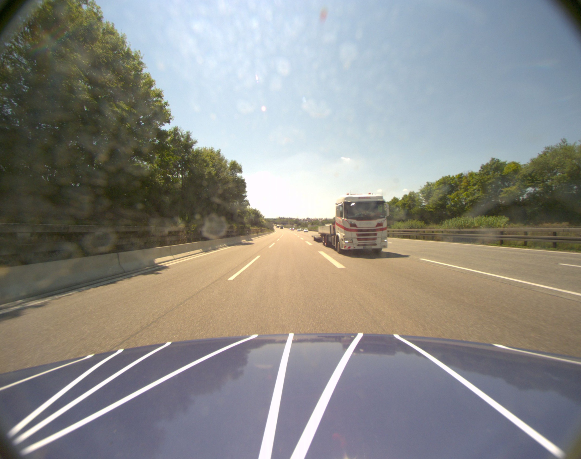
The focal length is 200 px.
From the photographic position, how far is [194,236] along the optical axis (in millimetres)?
16896

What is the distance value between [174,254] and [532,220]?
165 feet

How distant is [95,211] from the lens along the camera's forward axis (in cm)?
1038

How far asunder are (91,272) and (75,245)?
135 centimetres

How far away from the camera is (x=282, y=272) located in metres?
7.97

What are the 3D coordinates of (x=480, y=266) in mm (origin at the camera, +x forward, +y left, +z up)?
(7752, -7173, -1320)

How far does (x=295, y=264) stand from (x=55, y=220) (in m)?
9.73

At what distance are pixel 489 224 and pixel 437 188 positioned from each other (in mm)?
46723

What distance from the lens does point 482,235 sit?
15.0 metres

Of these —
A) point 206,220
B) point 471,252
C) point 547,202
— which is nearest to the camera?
point 471,252

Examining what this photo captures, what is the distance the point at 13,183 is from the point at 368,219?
52.5 feet

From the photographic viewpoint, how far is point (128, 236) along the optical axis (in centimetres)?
1075

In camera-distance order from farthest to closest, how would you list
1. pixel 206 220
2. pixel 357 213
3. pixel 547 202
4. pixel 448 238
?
pixel 547 202 → pixel 206 220 → pixel 448 238 → pixel 357 213

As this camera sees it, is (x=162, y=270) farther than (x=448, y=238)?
No

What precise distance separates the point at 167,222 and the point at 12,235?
365 inches

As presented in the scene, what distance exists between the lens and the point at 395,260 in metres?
9.72

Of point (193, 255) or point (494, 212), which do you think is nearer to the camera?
point (193, 255)

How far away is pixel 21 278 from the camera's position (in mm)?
5232

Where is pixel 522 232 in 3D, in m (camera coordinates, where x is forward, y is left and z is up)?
(12.28, -13.87, -0.03)

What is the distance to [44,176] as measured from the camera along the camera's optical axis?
8.30 metres

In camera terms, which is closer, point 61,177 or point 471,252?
point 61,177

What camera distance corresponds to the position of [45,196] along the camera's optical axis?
334 inches

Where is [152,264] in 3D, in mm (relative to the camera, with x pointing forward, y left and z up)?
(9968, 6772, -1577)
